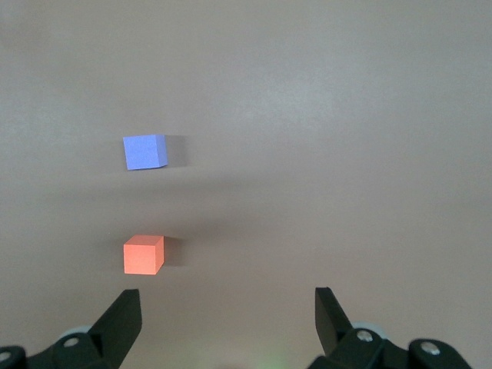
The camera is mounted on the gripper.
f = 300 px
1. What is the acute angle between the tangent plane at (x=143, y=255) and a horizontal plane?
3 degrees.
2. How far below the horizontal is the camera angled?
81 degrees.
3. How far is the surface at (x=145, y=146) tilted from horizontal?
1 degree.
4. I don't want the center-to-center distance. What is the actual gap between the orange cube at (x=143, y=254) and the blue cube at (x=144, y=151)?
13.9cm.
